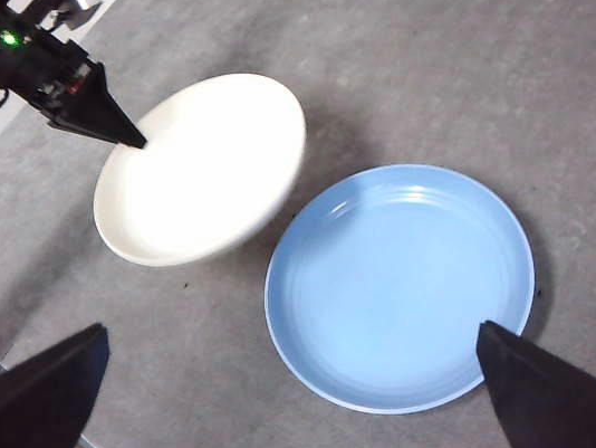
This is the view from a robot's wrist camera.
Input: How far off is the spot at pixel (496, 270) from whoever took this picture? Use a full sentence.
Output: The spot at pixel (496, 270) is at a depth of 0.365 metres.
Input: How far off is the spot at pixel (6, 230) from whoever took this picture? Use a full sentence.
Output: The spot at pixel (6, 230) is at a depth of 0.627 metres.
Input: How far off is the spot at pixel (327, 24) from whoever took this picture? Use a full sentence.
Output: The spot at pixel (327, 24) is at a depth of 0.601 metres.
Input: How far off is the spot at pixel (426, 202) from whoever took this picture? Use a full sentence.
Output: The spot at pixel (426, 202) is at a depth of 0.411 metres.
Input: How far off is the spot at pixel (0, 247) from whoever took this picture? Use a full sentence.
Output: The spot at pixel (0, 247) is at a depth of 0.614 metres.
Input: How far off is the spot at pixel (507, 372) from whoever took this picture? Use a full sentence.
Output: The spot at pixel (507, 372) is at a depth of 0.106 metres.
